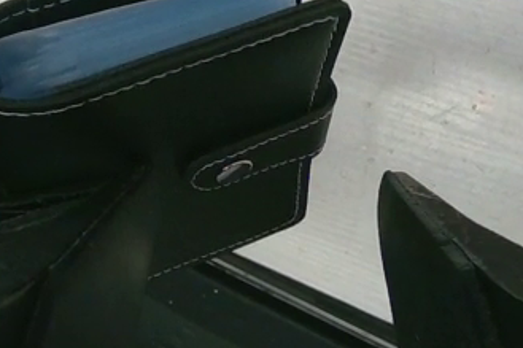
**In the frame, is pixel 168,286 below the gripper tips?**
yes

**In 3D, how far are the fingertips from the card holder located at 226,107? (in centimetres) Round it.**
around 2cm

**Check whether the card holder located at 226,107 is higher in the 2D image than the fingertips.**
yes

